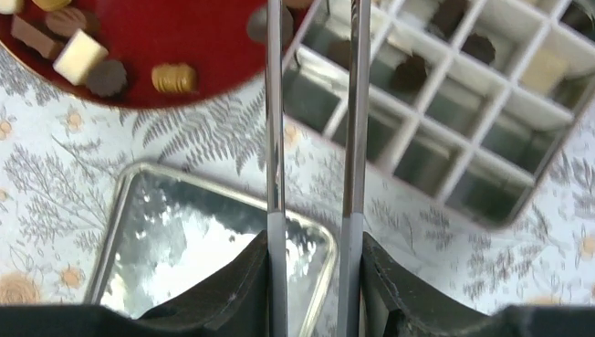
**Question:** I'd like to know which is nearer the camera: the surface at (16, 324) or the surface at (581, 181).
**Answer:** the surface at (16, 324)

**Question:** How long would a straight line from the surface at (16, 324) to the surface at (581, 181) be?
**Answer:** 35.5 cm

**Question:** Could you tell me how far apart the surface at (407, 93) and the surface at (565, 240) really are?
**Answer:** 17.0 cm

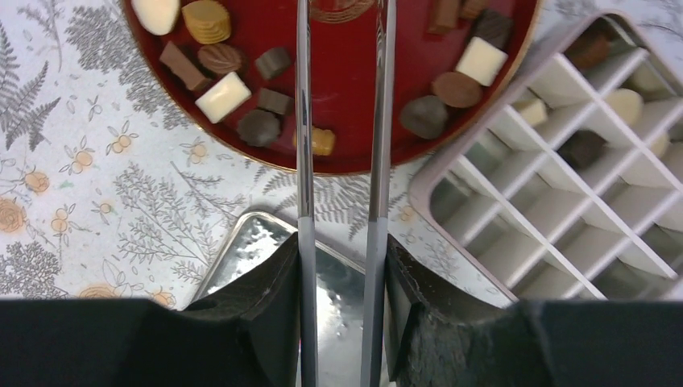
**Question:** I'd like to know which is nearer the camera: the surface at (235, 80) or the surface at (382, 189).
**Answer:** the surface at (382, 189)

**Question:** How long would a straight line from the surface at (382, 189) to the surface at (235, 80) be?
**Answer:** 18.5 cm

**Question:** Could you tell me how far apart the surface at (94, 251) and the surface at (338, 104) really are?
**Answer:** 23.8 cm

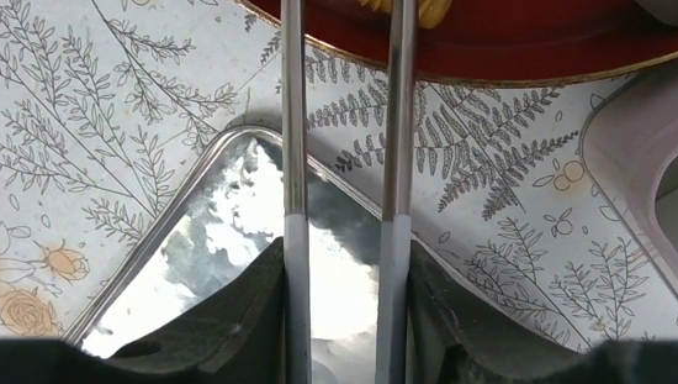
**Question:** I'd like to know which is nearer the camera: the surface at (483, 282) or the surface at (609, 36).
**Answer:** the surface at (609, 36)

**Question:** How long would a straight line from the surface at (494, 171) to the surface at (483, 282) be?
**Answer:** 5.0 cm

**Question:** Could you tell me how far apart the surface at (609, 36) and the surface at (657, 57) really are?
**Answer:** 1.9 cm

